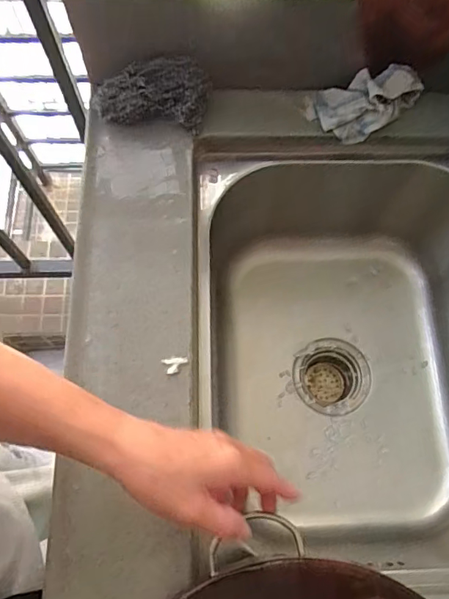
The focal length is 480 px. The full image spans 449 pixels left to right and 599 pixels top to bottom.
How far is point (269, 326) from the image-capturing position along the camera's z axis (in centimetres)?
68.6

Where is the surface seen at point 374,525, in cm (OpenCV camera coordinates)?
(18.3, 27.7, 56.6)

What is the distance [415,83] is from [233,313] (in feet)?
1.168

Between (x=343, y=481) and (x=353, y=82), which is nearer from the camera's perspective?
(x=353, y=82)

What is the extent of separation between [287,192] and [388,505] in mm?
424

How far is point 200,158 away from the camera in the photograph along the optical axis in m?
0.567

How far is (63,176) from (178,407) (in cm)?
158.4

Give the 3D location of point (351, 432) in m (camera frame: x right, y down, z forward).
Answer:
(0.174, 0.182, 0.639)

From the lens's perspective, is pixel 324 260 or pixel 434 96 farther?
pixel 324 260

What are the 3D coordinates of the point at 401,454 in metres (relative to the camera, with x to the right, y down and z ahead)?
(0.237, 0.207, 0.621)

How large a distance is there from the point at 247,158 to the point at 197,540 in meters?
0.409

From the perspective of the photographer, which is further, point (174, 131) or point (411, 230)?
point (411, 230)

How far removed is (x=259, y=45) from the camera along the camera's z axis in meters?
0.521

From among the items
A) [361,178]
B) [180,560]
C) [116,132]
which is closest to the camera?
[180,560]

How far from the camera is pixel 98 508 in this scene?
408 millimetres

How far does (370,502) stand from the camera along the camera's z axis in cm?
58.9

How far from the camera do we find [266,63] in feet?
1.772

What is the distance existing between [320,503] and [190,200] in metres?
0.407

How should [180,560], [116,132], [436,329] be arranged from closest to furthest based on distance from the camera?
[180,560] < [116,132] < [436,329]

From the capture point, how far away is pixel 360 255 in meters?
0.712

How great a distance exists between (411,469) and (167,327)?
0.387 m

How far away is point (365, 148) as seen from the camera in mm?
561

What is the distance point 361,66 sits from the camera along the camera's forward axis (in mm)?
530
